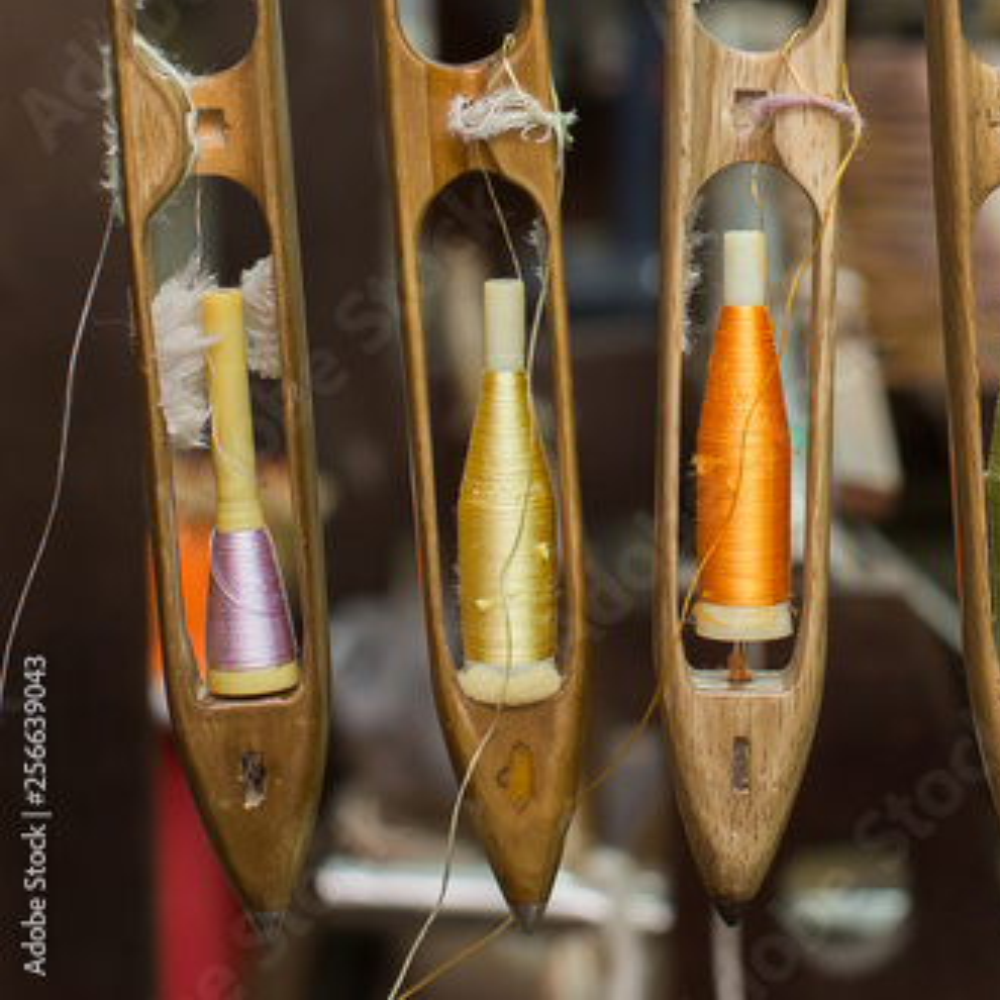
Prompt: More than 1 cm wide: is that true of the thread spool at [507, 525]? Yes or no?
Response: yes

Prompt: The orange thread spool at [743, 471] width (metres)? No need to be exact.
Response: Around 0.02 m, I'd say.

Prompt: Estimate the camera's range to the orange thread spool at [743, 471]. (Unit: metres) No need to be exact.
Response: Somewhere near 0.52 m.

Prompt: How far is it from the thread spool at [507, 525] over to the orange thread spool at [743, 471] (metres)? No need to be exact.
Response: About 0.05 m, straight-line.

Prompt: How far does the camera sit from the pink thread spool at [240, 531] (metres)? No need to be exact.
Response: Looks like 0.53 m.

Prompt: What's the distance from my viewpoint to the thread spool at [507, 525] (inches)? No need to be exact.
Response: I'd estimate 21 in.

